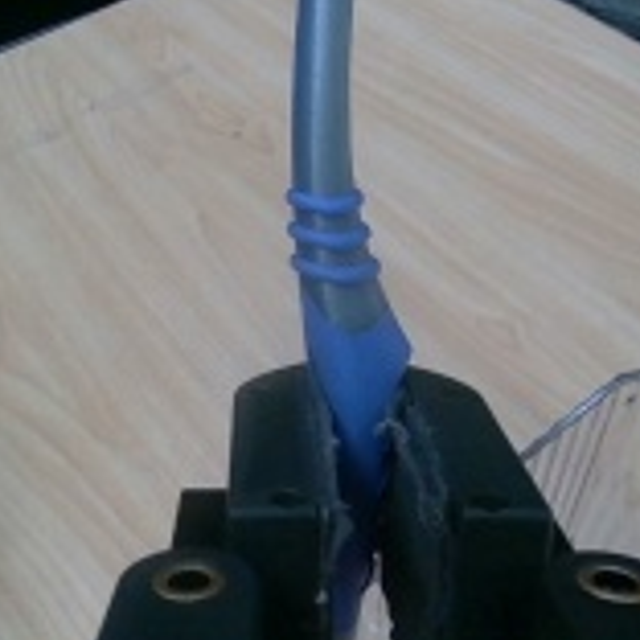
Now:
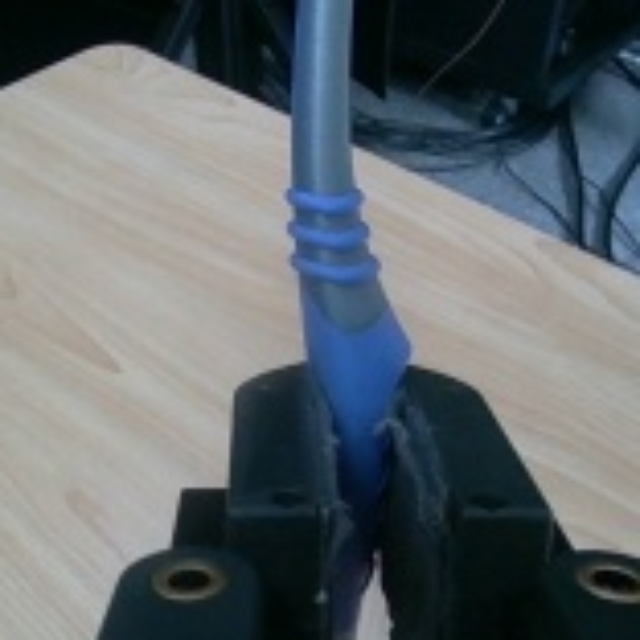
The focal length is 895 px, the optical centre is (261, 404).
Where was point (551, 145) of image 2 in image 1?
out of view
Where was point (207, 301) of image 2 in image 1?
[458, 176]
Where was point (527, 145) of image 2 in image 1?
out of view
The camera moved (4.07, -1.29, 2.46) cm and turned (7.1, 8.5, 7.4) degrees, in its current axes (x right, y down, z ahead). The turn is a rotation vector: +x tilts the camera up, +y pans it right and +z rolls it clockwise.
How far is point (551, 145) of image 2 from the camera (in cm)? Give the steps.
Match in image 1: out of view, so can't triangulate
Depth by eye ≈ 153.7 cm
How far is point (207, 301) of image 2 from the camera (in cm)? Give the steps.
Match in image 1: (458, 176)
Lens distortion: small
Corrected for the turn = (458, 176) rotated by (-7.1, -8.5, -7.4) degrees = (297, 280)
Shift in x = 297 - 207 = 90 px
Pixels from centre = 297 - 261 = 36 px
Depth = (focal length * move right - pixels from centre * move ahead) / shift = (895 * 4.07 - 36 * 2.46) / 90 = (3642.65 - 88.56) / 90 = 3554.09 / 90 = 39.5 cm
